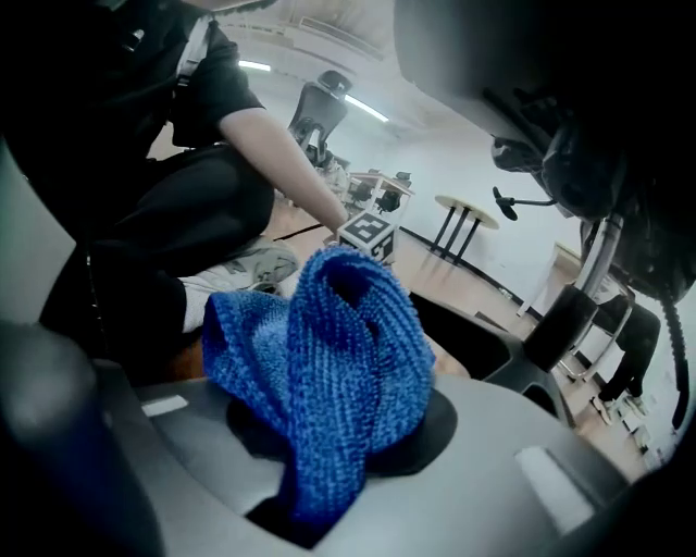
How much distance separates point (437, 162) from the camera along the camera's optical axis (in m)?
2.463

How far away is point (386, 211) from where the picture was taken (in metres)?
3.187

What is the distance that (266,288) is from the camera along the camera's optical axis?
0.295 meters

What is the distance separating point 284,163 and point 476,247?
106.41 inches

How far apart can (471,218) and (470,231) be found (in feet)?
0.644

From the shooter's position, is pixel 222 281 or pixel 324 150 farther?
pixel 324 150

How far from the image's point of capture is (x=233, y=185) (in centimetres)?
20.0

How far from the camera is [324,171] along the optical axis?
6.371 feet

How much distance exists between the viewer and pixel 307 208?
0.931 ft

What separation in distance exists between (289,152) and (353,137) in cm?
441.6

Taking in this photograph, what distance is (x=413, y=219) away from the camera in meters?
2.831

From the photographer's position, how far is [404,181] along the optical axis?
3.016 meters

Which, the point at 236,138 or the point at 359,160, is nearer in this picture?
the point at 236,138

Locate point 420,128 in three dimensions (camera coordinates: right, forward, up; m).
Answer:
(1.602, 2.678, 3.137)

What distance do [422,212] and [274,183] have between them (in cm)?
302.4

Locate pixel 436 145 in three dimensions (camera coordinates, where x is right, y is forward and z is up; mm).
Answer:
(1744, 2447, 2484)

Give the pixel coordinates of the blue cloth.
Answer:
(327, 369)
